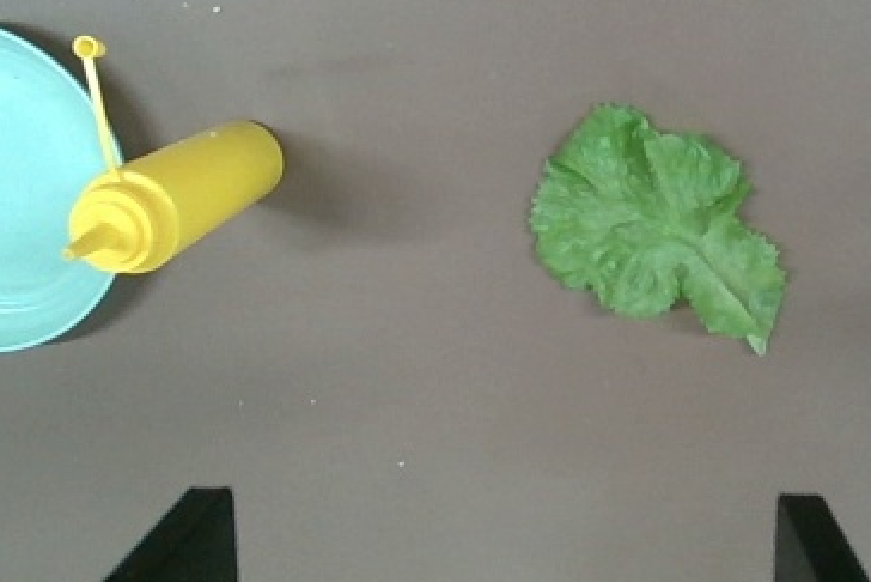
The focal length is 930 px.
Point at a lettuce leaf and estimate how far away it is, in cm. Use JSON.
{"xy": [656, 223], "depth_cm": 52.5}
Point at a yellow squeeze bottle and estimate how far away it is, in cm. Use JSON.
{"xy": [175, 195], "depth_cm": 41.2}
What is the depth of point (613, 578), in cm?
58.9
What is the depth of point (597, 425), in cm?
56.6
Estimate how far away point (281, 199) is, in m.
0.54
